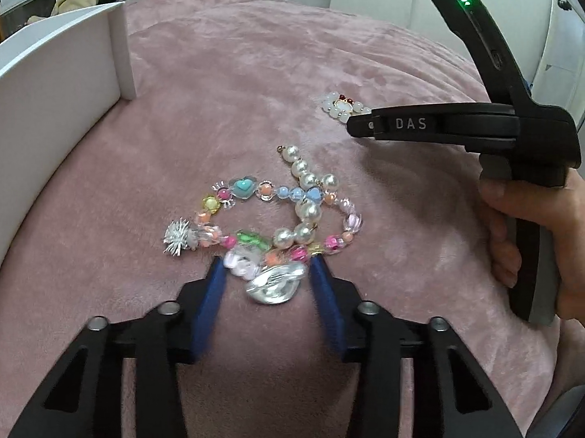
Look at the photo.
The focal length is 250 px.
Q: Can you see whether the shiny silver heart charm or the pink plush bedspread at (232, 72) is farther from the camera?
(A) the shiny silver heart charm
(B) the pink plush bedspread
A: B
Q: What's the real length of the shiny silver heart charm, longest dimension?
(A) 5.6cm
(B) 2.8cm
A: B
